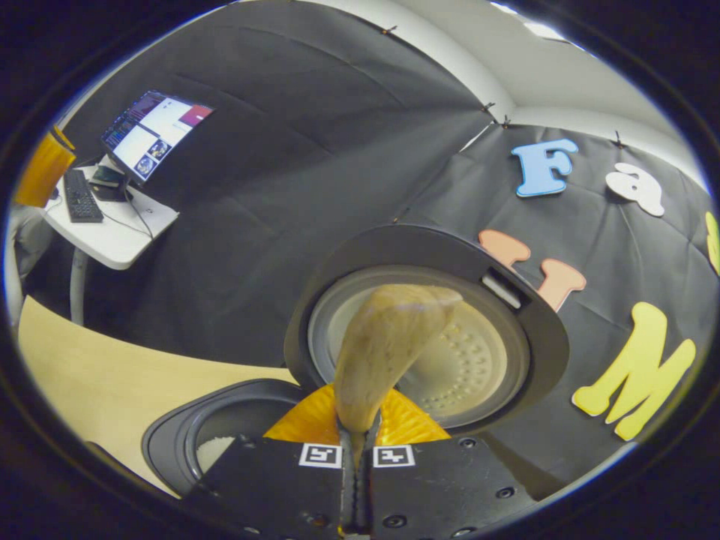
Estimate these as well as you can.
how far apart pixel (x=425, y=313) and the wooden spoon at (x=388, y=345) About 0.018 m.
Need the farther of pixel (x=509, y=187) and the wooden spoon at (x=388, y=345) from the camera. Pixel (x=509, y=187).
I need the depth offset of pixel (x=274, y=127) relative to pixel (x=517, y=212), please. About 0.108 m.
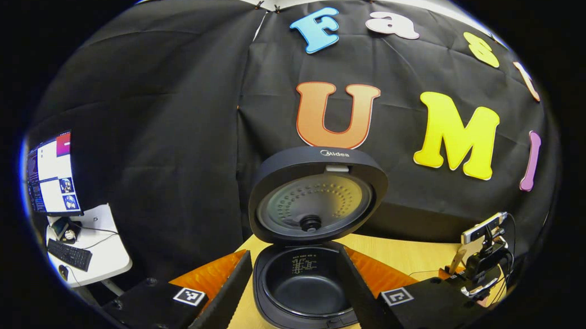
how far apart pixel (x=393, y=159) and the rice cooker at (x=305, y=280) About 0.483 m.
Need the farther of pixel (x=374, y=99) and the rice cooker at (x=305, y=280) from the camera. Pixel (x=374, y=99).
